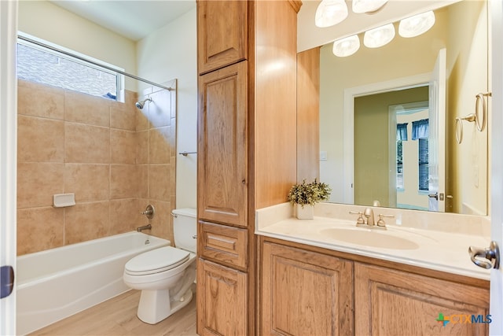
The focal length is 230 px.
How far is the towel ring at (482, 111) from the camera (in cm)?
110.1
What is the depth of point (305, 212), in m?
1.548
